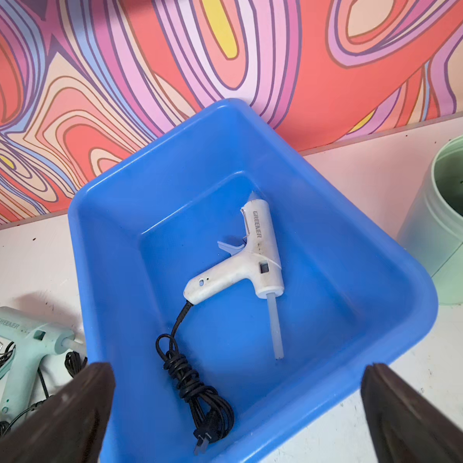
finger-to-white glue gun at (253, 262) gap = 26.4 cm
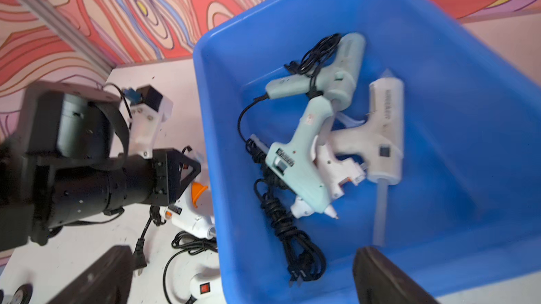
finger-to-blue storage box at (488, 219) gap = 31.5 cm
